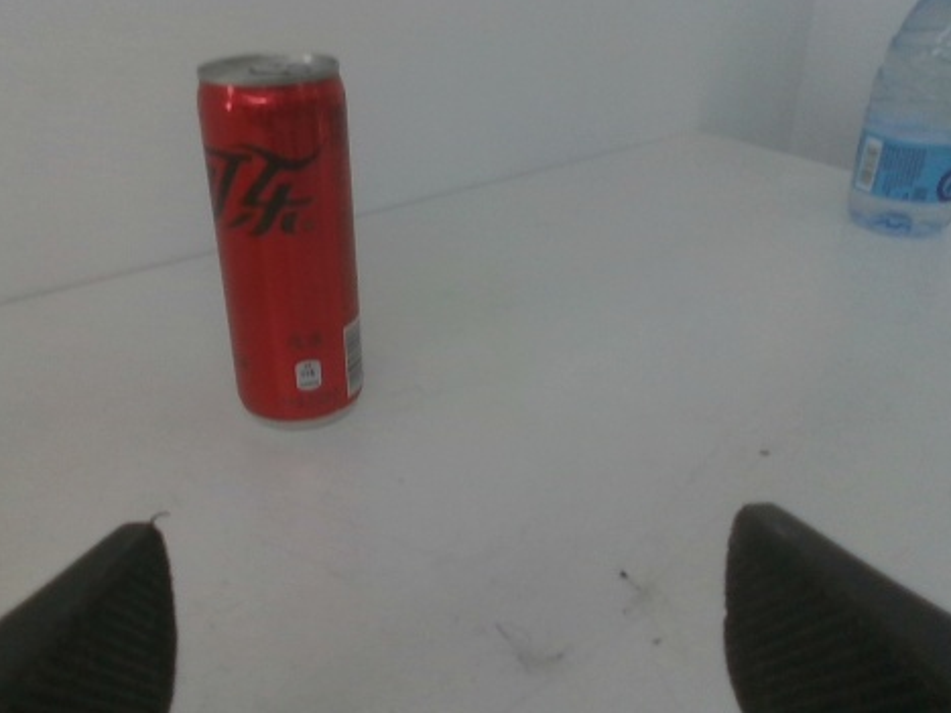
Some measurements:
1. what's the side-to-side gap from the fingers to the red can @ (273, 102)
Estimate: 5.4 centimetres left.
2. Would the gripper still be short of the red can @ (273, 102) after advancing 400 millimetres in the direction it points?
no
